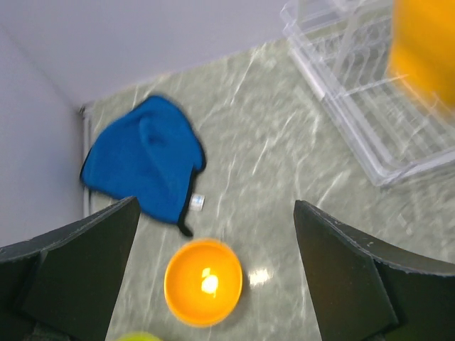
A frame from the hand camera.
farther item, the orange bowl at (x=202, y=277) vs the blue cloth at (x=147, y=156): the blue cloth
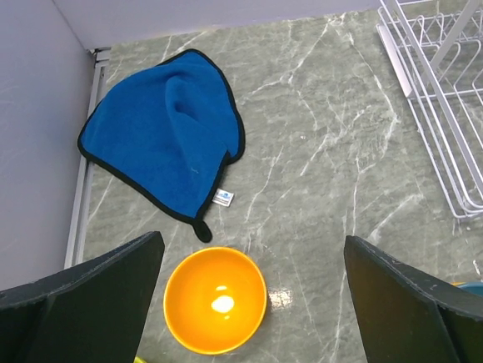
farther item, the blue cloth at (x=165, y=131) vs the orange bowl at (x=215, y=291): the blue cloth
